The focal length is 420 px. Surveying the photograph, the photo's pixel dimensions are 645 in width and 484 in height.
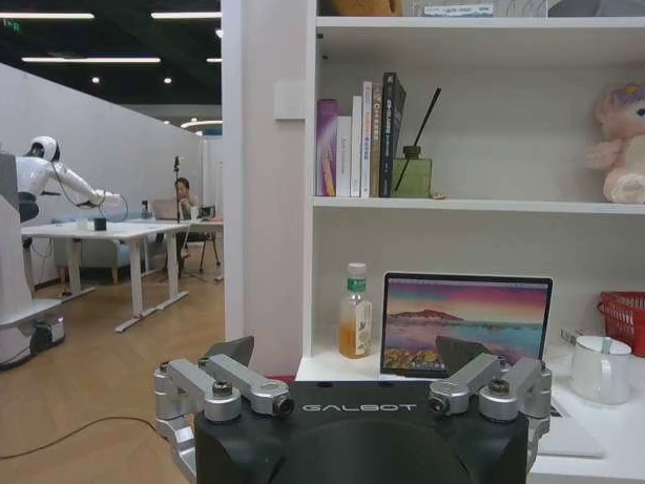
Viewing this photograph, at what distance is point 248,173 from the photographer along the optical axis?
1.09m

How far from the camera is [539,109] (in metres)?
1.01

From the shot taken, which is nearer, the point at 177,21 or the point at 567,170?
the point at 567,170

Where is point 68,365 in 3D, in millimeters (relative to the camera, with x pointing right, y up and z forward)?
(-1534, -750, 2464)

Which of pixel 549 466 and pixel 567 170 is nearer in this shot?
pixel 549 466

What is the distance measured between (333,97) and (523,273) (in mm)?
667

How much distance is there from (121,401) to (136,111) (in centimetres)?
480.2

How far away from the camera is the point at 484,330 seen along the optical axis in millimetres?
750

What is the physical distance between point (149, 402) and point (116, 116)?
4.12 meters

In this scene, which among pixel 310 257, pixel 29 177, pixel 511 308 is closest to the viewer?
pixel 511 308

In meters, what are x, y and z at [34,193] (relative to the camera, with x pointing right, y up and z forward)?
(-1.877, 0.314, 2.676)

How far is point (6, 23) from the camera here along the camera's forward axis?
549.8 centimetres

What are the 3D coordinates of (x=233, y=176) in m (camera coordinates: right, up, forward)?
(-0.233, 0.170, 1.083)

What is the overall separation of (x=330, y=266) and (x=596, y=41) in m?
0.76

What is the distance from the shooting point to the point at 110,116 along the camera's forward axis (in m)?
4.93

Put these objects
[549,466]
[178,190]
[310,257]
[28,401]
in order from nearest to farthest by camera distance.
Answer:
[549,466] → [310,257] → [28,401] → [178,190]

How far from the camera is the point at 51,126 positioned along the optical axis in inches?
160.61

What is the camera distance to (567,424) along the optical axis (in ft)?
2.05

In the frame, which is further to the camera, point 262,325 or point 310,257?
point 262,325

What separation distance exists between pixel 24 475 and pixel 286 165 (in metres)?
1.57

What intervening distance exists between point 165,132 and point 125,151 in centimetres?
95.2

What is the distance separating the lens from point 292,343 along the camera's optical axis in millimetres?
1135

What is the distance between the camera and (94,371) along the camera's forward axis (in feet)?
7.85
